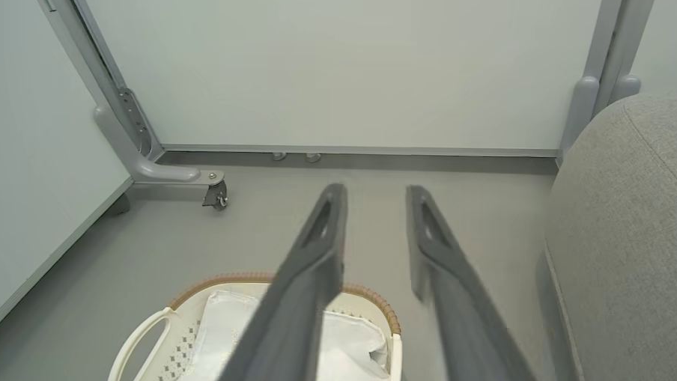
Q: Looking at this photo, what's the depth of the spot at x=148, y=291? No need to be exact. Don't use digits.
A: thirty inches
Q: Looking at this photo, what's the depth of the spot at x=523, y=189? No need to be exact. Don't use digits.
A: thirty-one inches
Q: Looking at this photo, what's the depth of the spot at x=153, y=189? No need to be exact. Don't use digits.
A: thirty-nine inches
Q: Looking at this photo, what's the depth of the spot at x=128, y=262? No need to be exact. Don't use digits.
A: thirty-three inches
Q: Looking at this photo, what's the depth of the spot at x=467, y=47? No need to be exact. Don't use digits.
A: twenty-seven inches
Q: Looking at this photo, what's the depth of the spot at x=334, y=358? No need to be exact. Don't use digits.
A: twenty inches
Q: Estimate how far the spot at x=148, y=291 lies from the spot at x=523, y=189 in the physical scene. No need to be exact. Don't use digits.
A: thirty-two inches
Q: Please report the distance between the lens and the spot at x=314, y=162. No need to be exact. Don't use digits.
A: forty inches
